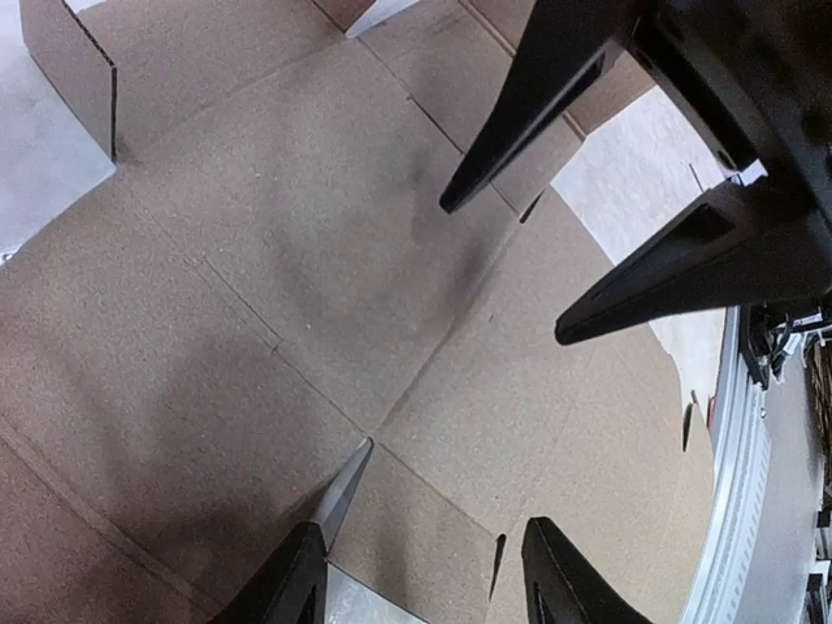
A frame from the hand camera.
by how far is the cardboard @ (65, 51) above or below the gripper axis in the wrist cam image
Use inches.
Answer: 4.5 up
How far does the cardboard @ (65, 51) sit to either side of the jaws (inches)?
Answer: 4.0 left
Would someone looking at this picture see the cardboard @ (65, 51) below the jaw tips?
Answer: no
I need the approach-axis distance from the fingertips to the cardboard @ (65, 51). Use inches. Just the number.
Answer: 2.0
